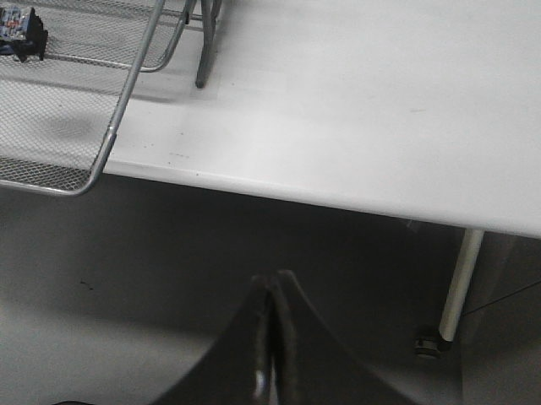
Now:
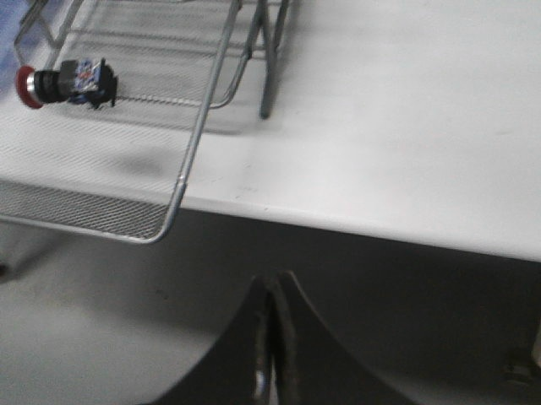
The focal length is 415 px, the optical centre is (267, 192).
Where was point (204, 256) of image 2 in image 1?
[134, 245]
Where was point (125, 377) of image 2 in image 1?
[44, 373]
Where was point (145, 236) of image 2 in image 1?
[71, 188]
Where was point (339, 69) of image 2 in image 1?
[274, 46]
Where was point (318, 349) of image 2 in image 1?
on the gripper
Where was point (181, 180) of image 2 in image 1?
[110, 131]
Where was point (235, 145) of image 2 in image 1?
[169, 112]
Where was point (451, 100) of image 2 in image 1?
[376, 80]
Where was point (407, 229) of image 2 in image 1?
[333, 194]
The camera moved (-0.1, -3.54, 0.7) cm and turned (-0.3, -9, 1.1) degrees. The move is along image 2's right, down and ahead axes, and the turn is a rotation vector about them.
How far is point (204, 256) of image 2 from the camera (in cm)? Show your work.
Same point in image 1: (134, 245)
Lens distortion: small
Corrected for the turn = (134, 245) rotated by (0.3, 9, -1.1) degrees = (204, 243)
Parallax in y = 243 − 256 = -13 px
Pixels from centre = 243 − 192 = 51 px
Depth = (focal length × move down − pixels from centre × move ahead) ÷ parallax = (415 × (-3.54) − 51 × 0.7) ÷ (-13) = (-1469.1 − 35.7) ÷ (-13) = -1504.8 ÷ (-13) = 115.8 cm
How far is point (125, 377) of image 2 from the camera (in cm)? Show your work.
Same point in image 1: (44, 373)
Lens distortion: small
Corrected for the turn = (44, 373) rotated by (0.3, 9, -1.1) degrees = (126, 362)
Parallax in y = 362 − 377 = -15 px
Pixels from centre = 362 − 192 = 170 px
Depth = (focal length × move down − pixels from centre × move ahead) ÷ parallax = (415 × (-3.54) − 170 × 0.7) ÷ (-15) = (-1469.1 − 119) ÷ (-15) = -1588.1 ÷ (-15) = 105.9 cm
